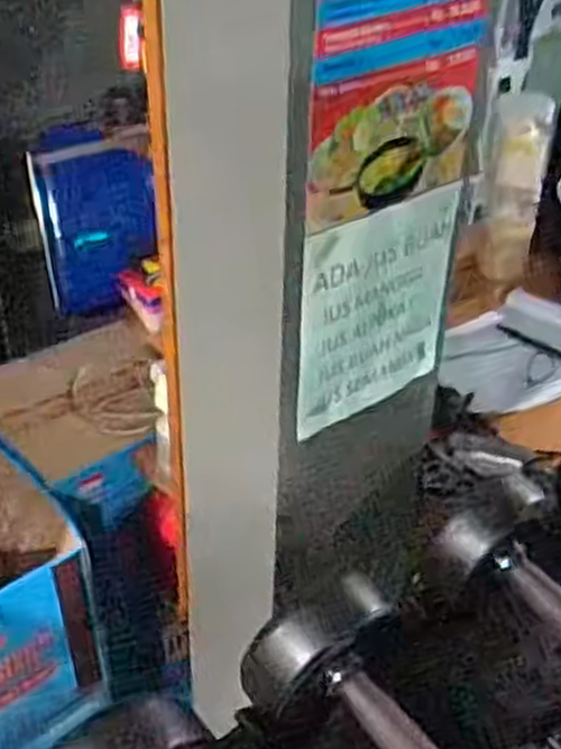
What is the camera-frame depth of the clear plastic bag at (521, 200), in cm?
162.4
